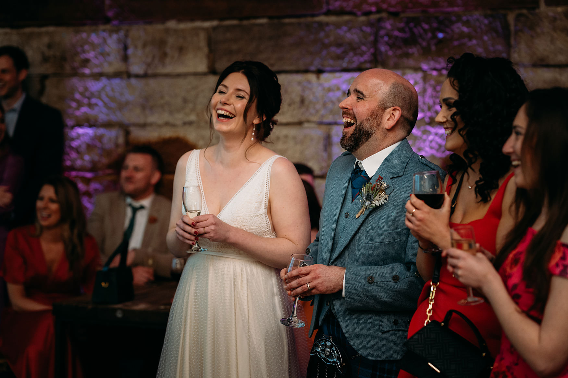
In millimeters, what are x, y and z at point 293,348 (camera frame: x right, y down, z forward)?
(46, 769, 2230)

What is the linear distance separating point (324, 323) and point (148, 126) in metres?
3.11

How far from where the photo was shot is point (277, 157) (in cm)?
233

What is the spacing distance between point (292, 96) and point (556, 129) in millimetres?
3061

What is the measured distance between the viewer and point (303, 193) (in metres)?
2.29

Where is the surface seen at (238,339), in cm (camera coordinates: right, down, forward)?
(-20, 68, 210)

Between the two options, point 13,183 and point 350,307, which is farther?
point 13,183

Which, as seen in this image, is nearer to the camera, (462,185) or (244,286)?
(462,185)

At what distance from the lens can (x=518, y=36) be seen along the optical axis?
386 cm

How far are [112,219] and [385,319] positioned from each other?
130 inches

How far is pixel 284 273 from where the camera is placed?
6.43 feet

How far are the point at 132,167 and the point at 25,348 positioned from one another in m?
1.75

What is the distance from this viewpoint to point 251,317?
214cm

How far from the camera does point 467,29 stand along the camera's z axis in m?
3.88

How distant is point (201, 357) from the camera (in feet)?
6.97

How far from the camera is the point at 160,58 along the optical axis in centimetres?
443

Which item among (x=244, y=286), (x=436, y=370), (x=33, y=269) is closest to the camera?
(x=436, y=370)

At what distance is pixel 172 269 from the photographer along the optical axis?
112 inches

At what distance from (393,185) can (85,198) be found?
3661 mm

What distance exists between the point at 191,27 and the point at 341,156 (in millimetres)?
2684

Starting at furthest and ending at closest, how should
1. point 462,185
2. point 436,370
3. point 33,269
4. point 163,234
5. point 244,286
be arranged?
1. point 163,234
2. point 33,269
3. point 244,286
4. point 462,185
5. point 436,370

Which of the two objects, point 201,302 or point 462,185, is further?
point 201,302

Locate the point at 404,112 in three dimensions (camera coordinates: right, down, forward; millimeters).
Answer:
(559, -356, 2146)
